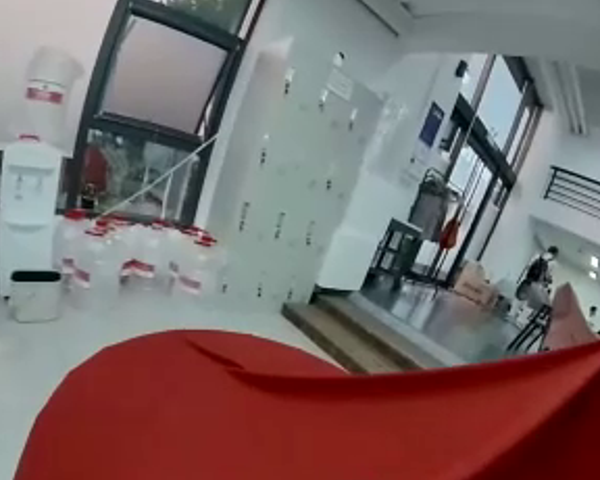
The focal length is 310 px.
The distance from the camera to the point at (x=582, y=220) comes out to 17ft.
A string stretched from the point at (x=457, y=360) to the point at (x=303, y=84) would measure 7ft.
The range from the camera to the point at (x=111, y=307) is 5ft.
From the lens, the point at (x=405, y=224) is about 10ft away.
